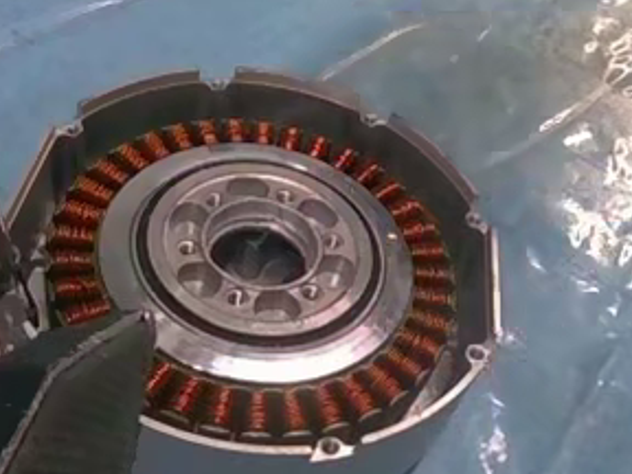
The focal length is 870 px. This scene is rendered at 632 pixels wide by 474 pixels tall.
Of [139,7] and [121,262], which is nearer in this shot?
[121,262]

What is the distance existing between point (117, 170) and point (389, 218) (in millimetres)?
54

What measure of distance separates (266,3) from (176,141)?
110mm

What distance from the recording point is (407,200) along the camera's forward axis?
18.0cm

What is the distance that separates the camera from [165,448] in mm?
133

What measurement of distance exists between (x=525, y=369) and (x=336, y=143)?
0.07 m

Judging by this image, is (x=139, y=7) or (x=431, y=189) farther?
(x=139, y=7)

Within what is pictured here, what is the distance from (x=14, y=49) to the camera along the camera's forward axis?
234 mm

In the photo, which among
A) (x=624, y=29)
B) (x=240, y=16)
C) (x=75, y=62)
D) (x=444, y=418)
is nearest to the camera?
(x=444, y=418)

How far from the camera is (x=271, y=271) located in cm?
16.5

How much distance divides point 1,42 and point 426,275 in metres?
0.14

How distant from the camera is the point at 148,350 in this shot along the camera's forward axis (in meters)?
0.10

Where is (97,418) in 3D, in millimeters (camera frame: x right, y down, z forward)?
(-22, 18, 86)

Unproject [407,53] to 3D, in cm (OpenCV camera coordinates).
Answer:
(2.8, -5.7, 26.9)

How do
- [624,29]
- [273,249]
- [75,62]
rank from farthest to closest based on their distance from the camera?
[624,29] → [75,62] → [273,249]

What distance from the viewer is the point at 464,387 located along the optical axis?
145mm

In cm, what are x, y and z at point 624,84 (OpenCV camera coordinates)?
(10.2, -5.0, 28.3)

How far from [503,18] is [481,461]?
176 millimetres

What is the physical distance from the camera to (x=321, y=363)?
0.15 m

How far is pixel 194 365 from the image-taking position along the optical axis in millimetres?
144

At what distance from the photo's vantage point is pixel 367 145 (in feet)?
0.62

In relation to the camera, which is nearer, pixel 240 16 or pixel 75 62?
pixel 75 62

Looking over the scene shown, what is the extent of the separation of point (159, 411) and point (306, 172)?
0.203ft
